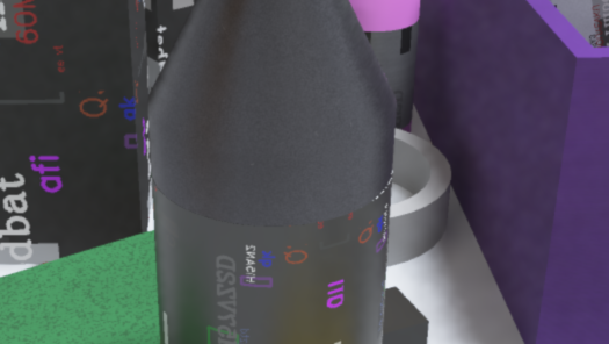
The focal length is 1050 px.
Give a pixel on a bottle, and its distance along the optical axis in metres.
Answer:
(272,172), 0.242 metres

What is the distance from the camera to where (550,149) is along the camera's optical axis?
358 mm

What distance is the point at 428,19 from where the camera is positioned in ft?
1.76

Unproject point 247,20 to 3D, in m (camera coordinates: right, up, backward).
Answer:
(-0.013, 0.035, -0.240)

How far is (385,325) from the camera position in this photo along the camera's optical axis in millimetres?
366

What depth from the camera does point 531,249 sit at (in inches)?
15.05

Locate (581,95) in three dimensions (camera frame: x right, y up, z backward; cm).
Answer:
(8.9, 2.4, -33.6)

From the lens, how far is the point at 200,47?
0.25 meters

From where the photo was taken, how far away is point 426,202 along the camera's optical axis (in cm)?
43.9

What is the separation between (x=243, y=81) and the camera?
0.788 ft

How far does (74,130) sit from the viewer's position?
408 mm
